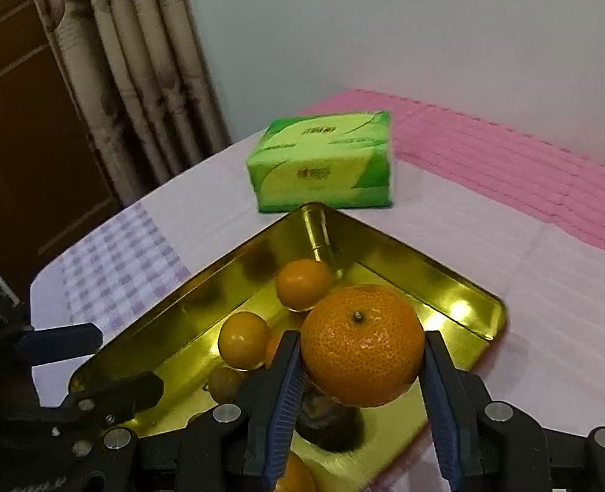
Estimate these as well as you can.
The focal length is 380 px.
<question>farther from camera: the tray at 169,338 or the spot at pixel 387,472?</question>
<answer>the tray at 169,338</answer>
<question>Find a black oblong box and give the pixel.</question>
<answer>not in frame</answer>
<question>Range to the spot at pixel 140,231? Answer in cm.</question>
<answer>41.3cm</answer>
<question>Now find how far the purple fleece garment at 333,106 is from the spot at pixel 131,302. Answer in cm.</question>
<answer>can't see any purple fleece garment</answer>
